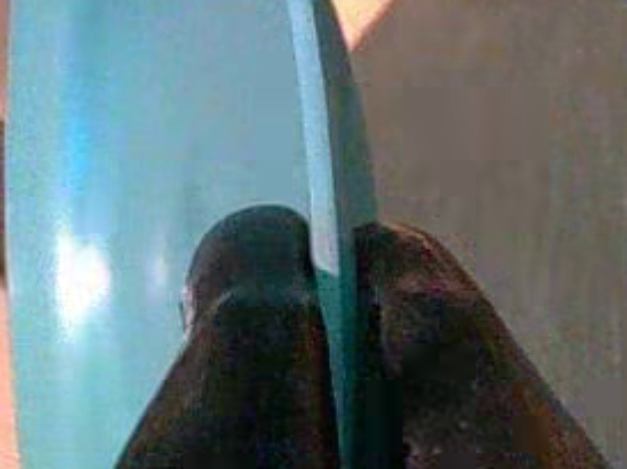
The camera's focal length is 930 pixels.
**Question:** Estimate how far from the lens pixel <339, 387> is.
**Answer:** Roughly 3.1 in.

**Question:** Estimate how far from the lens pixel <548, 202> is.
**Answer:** Roughly 9.1 in.

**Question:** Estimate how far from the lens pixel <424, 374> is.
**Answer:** Roughly 2.8 in.

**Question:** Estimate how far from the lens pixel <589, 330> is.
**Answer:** Roughly 8.0 in.

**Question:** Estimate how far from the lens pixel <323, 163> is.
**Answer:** Roughly 3.3 in.

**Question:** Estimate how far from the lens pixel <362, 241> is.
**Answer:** Roughly 3.4 in.

